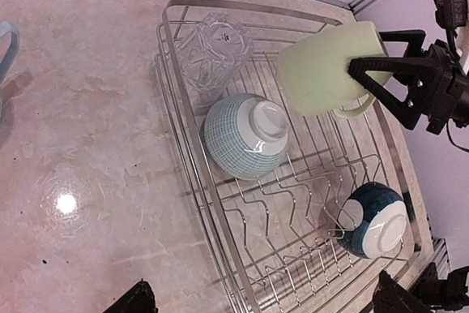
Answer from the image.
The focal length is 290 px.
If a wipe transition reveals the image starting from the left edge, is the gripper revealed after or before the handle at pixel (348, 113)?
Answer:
Before
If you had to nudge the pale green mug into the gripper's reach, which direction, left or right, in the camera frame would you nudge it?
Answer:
Left
